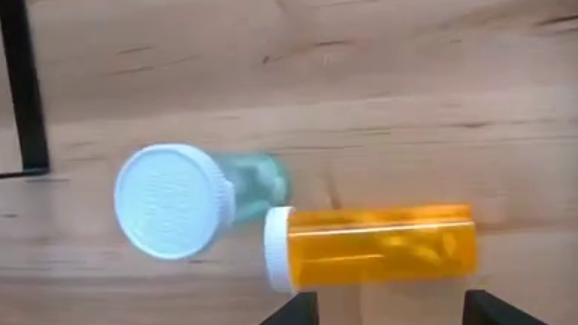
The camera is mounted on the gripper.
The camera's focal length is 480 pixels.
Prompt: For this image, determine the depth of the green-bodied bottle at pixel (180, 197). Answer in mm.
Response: The camera is separated from the green-bodied bottle at pixel (180, 197) by 107 millimeters.

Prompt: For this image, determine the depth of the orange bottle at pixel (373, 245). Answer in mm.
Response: The camera is separated from the orange bottle at pixel (373, 245) by 147 millimeters.

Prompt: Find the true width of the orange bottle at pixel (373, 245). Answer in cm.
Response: The real width of the orange bottle at pixel (373, 245) is roughly 2.4 centimeters.

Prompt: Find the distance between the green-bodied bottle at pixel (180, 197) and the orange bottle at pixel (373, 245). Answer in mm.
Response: The segment joining the green-bodied bottle at pixel (180, 197) and the orange bottle at pixel (373, 245) has a length of 61 millimeters.

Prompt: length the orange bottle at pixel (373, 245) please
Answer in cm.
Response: The longest visible dimension of the orange bottle at pixel (373, 245) is 5.7 centimeters.

